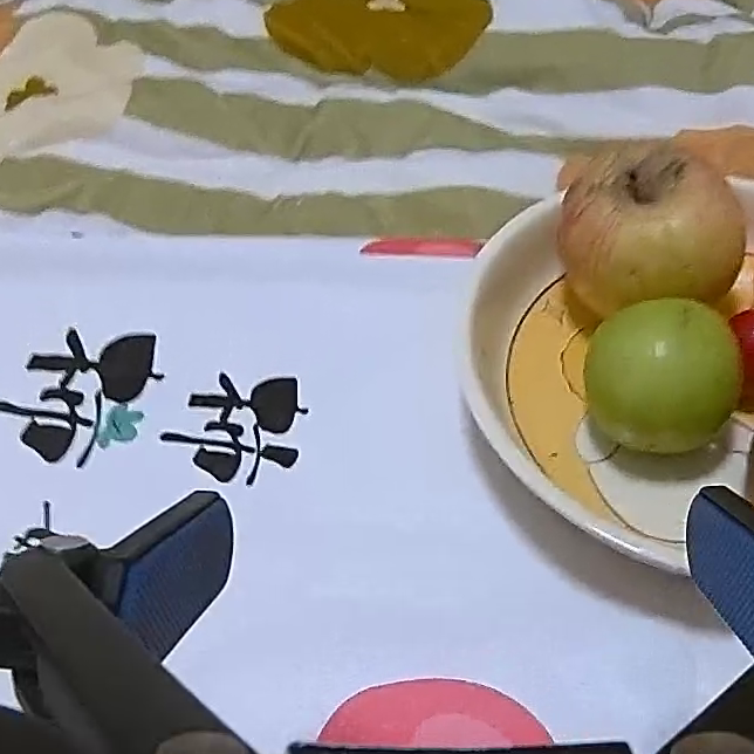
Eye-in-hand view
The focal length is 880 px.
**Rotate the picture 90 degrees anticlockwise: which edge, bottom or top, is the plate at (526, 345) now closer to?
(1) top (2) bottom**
(1) top

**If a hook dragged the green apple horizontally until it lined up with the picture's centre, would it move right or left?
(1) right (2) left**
(2) left

